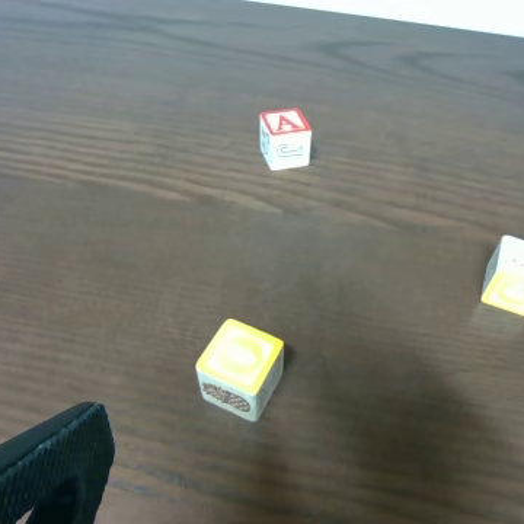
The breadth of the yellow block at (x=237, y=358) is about 3.0 cm.
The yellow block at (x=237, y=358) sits 20.7 cm from the camera.
